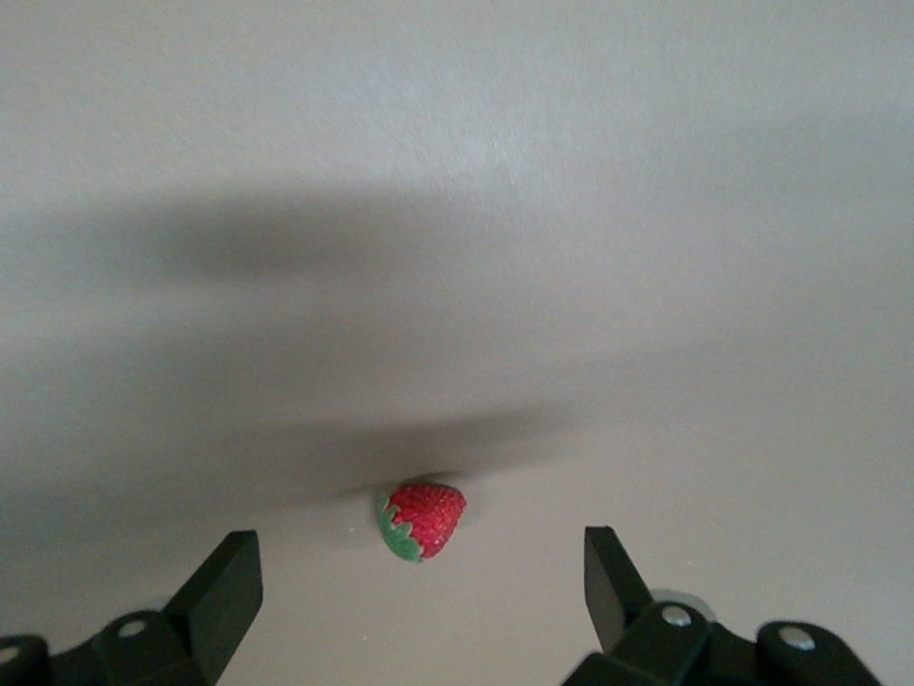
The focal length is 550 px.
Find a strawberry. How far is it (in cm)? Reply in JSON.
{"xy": [417, 520], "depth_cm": 23.3}
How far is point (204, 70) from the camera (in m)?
0.196
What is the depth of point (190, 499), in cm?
23.8
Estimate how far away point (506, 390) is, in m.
0.246
